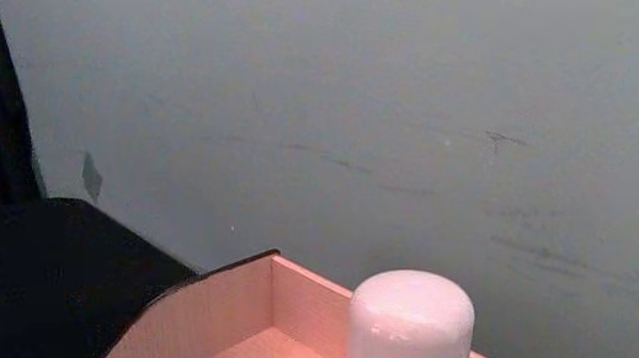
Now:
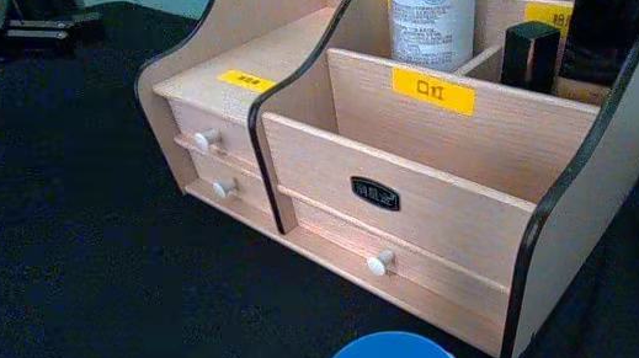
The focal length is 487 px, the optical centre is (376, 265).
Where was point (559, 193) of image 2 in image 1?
out of view
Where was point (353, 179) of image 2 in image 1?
out of view
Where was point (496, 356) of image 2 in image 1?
out of view
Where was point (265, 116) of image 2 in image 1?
out of view
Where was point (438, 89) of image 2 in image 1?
out of view
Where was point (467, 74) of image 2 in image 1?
out of view
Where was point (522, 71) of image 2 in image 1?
out of view
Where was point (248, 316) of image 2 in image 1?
out of view
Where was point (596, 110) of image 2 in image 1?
out of view
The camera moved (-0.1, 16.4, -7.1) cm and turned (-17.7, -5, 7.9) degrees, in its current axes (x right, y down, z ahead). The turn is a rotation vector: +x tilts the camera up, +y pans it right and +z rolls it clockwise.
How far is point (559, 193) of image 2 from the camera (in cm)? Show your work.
In image 1: out of view, so can't triangulate
Depth: about 18.1 cm
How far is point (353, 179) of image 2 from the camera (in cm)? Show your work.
In image 1: out of view, so can't triangulate
Depth: about 24.2 cm
